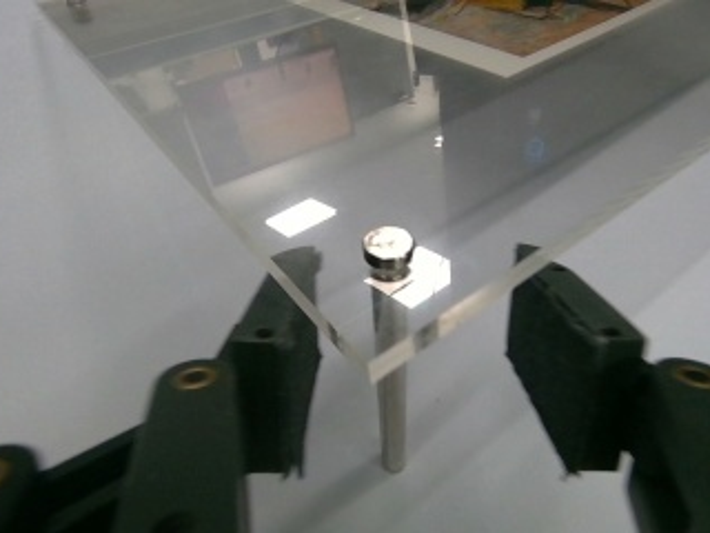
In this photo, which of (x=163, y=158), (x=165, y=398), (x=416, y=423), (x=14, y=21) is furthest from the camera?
(x=14, y=21)

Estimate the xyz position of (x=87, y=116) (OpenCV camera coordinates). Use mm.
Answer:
(-101, -57, 184)

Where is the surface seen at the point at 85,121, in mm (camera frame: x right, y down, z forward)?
(-102, -55, 183)

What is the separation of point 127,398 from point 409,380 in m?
0.073

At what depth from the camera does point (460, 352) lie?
13.7 centimetres

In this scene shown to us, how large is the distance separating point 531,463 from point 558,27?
127 mm

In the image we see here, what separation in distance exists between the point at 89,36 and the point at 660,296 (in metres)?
0.247

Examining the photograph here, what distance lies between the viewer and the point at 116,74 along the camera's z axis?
0.194m

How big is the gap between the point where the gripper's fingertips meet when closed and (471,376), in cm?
3.6

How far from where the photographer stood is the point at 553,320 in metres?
0.076

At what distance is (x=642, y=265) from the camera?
0.521ft

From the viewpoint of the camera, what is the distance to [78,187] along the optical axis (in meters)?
0.163

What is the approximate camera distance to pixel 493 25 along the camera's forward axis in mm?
151

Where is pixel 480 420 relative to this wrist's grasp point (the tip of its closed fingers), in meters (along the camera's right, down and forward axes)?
(0.021, 0.033, 0.012)

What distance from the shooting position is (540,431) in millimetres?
124

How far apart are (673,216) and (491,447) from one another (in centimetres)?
11.7

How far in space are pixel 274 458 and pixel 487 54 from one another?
119 millimetres

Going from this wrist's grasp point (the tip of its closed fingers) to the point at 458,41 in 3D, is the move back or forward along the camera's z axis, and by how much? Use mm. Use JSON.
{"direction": "forward", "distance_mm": 31}

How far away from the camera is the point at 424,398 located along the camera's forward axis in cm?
12.8

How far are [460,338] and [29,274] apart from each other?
0.128 meters

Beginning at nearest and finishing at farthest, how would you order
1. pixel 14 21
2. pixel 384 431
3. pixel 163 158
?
pixel 384 431 → pixel 163 158 → pixel 14 21

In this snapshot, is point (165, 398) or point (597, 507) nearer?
point (165, 398)

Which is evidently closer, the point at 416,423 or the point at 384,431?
the point at 384,431

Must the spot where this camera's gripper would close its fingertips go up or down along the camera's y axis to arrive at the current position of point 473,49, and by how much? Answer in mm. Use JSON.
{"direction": "up", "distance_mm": 70}

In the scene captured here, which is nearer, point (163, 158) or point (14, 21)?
point (163, 158)

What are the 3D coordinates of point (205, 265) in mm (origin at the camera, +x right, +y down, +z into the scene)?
(-46, 0, 148)

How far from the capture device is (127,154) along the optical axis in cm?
17.4
